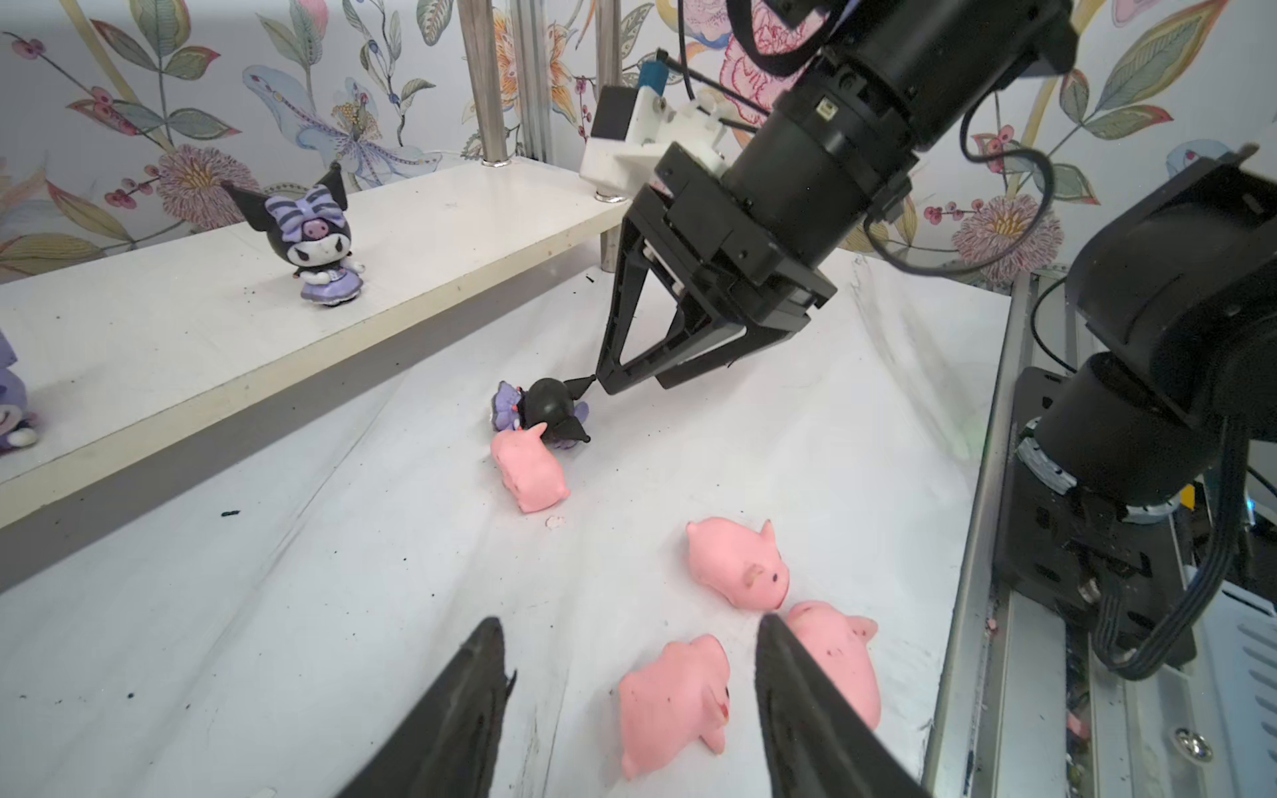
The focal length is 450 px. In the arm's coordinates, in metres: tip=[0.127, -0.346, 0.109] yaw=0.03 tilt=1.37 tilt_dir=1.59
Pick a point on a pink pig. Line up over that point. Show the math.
Pink pig: at (676, 705)
Going straight down, the gripper lands at: (616, 775)
Offset right in the picture ≈ 0.019 m
Offset up in the picture ≈ 0.014 m
Picture right, in the arm's axes = (cos(yaw), sin(yaw)) = (cos(0.03), sin(0.03)) = (1.000, 0.030)
Picture up, in the arm's axes = (-sin(yaw), cos(yaw)) = (-0.030, 1.000)
Move = offset right * picture right + offset up * picture up = 0.019 * (1.000, 0.030) + 0.014 * (-0.030, 1.000) = (0.019, 0.015) m
Goal = tip + move = (0.127, -0.346) + (0.019, 0.015) = (0.146, -0.331) m
Distance to move = sqrt(0.019^2 + 0.015^2) = 0.024 m
Lined up before moving (within 0.02 m)? 0.024 >= 0.02, so no
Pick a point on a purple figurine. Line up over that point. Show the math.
Purple figurine: at (303, 225)
Going straight down, the gripper lands at: (616, 775)
Offset right in the picture ≈ -0.164 m
Offset up in the picture ≈ 0.186 m
Picture right, in the arm's axes = (cos(yaw), sin(yaw)) = (cos(0.03), sin(0.03)) = (1.000, 0.030)
Picture up, in the arm's axes = (-sin(yaw), cos(yaw)) = (-0.030, 1.000)
Move = offset right * picture right + offset up * picture up = -0.164 * (1.000, 0.030) + 0.186 * (-0.030, 1.000) = (-0.170, 0.181) m
Goal = tip + move = (0.127, -0.346) + (-0.170, 0.181) = (-0.043, -0.165) m
Distance to move = sqrt((-0.170)^2 + 0.181^2) = 0.248 m
Lined up before moving (within 0.02 m)? 0.248 >= 0.02, so no
